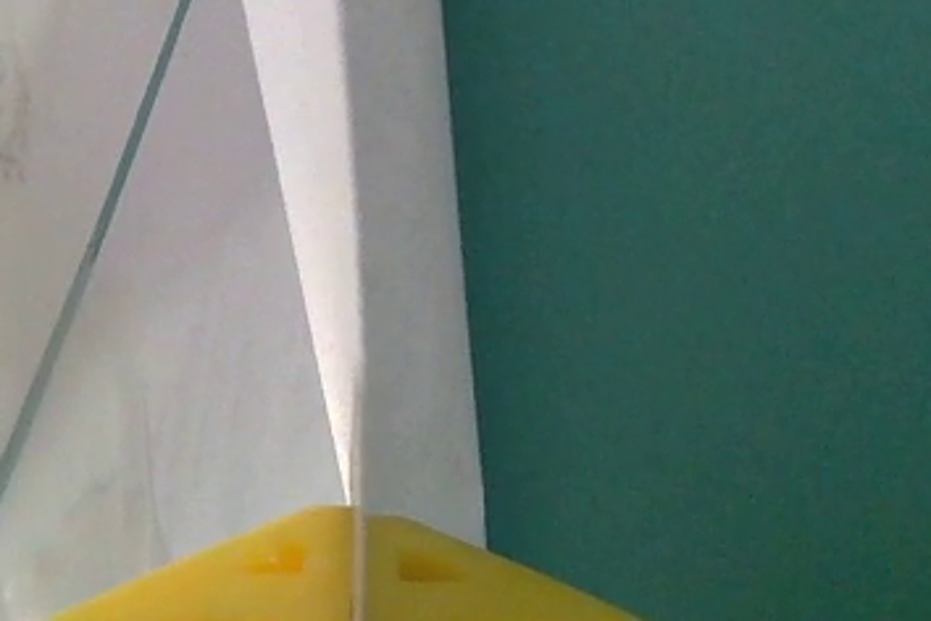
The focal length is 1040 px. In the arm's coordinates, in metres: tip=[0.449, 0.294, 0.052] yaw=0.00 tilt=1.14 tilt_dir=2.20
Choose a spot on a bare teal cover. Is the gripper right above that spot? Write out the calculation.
Bare teal cover: at (795, 53)
Spot straight below the gripper: (597, 571)
Gap right in the image ≈ 0.033 m
Gap up in the image ≈ 0.048 m
Image right, in the arm's axes = (cos(yaw), sin(yaw)) = (cos(0.00), sin(0.00)) = (1.000, 0.000)
Image up, in the arm's axes = (-sin(yaw), cos(yaw)) = (0.000, 1.000)
Move = gap right × image right + gap up × image up = 0.033 × (1.000, 0.000) + 0.048 × (0.000, 1.000) = (0.033, 0.048) m
Target = tip + move = (0.449, 0.294) + (0.033, 0.048) = (0.482, 0.342) m
Distance to move = √(0.033² + 0.048²) = 0.058 m
Lined up (within 0.02 m)? 0.058 ≥ 0.02, so no
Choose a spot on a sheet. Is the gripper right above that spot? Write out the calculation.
Sheet: at (335, 1)
Spot straight below the gripper: (597, 571)
Gap right in the image ≈ -0.033 m
Gap up in the image ≈ 0.084 m
Image right, in the arm's axes = (cos(yaw), sin(yaw)) = (cos(0.00), sin(0.00)) = (1.000, 0.000)
Image up, in the arm's axes = (-sin(yaw), cos(yaw)) = (0.000, 1.000)
Move = gap right × image right + gap up × image up = -0.033 × (1.000, 0.000) + 0.084 × (0.000, 1.000) = (-0.033, 0.084) m
Target = tip + move = (0.449, 0.294) + (-0.033, 0.084) = (0.416, 0.378) m
Distance to move = √((-0.033)² + 0.084²) = 0.090 m
Lined up (within 0.02 m)? 0.090 ≥ 0.02, so no
